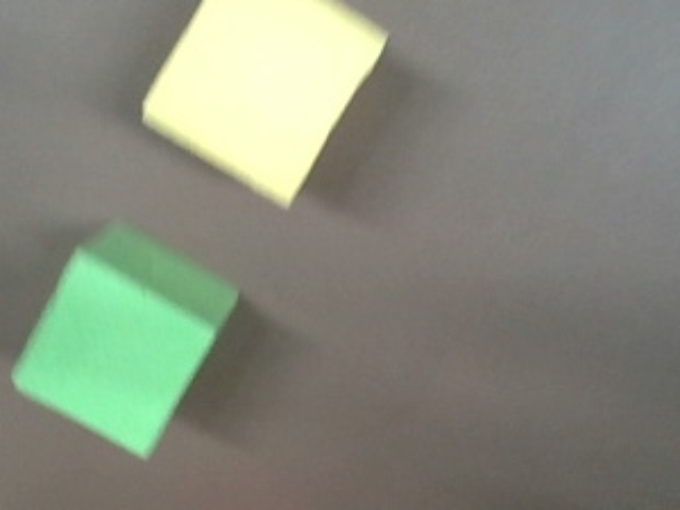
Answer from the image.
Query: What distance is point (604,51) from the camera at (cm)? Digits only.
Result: 35.6
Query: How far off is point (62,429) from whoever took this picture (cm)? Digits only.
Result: 38.9
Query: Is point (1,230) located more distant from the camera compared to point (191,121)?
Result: yes
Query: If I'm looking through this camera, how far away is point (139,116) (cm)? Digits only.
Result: 36.0
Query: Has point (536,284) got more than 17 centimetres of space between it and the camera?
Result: yes
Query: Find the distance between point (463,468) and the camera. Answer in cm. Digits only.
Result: 39.3
